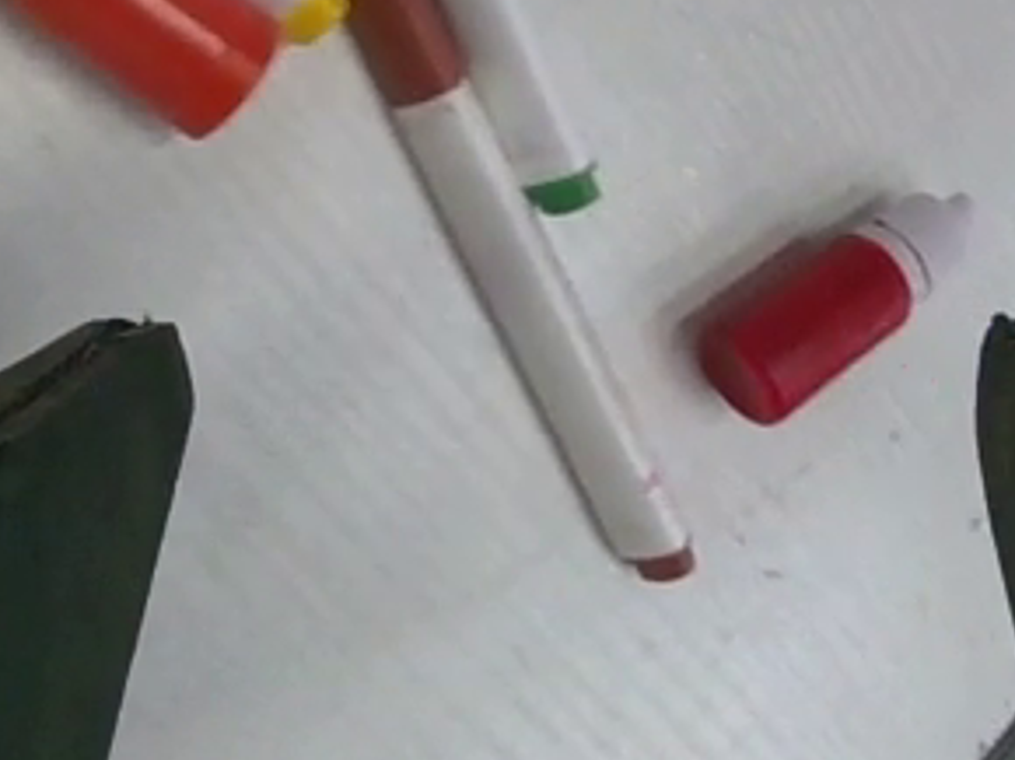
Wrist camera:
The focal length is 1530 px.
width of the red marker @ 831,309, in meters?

Roughly 0.019 m

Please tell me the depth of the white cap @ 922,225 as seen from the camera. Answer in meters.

Roughly 0.272 m

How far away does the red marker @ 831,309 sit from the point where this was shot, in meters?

Roughly 0.255 m

